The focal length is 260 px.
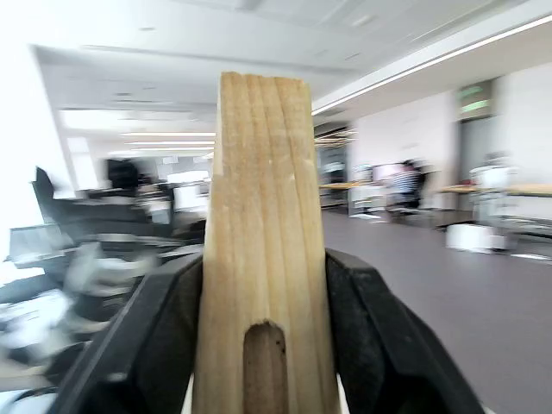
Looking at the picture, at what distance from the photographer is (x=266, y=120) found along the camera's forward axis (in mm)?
99

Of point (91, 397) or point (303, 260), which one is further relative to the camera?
point (303, 260)

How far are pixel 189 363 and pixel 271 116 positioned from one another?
88 millimetres

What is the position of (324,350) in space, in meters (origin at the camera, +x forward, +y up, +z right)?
(0.074, -0.034, 0.015)

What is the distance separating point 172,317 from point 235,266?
22 mm

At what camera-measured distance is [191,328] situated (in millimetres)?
73

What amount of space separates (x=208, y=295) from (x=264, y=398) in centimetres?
3.2

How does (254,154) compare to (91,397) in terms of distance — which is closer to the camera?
(91,397)

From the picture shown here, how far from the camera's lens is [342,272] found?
0.073 m

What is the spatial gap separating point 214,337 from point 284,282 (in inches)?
0.99

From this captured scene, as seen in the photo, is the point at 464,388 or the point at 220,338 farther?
the point at 220,338

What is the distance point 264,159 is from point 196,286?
1.96 inches

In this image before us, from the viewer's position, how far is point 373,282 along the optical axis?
6.6cm

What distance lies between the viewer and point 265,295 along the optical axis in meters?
0.077

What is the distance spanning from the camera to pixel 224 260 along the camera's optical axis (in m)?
0.080

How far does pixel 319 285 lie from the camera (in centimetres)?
8.0

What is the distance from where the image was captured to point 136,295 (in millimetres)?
64

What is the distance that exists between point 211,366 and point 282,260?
0.116ft

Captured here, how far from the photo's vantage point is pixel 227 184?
90 mm

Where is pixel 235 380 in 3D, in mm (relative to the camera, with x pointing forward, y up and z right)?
(71, -41, -10)

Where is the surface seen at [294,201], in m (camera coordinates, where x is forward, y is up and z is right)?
(0.090, 0.010, 0.008)
